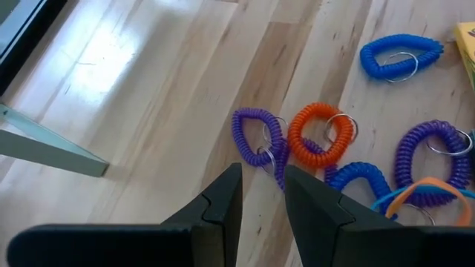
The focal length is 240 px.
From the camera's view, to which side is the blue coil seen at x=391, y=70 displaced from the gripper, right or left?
right

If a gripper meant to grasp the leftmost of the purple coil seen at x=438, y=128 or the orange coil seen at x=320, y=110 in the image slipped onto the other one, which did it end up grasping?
the purple coil

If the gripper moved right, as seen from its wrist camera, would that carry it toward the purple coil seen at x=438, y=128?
yes

